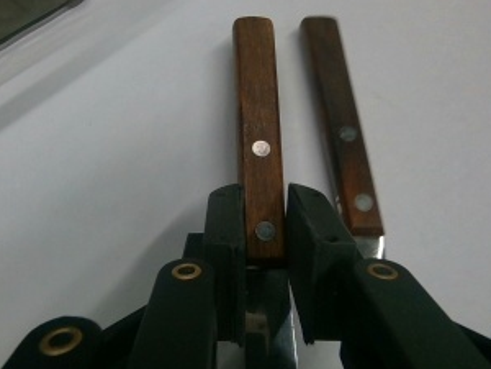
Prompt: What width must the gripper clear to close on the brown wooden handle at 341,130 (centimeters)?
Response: It's about 1.3 centimeters across.

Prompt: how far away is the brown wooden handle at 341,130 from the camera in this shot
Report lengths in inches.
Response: Somewhere near 5.0 inches.

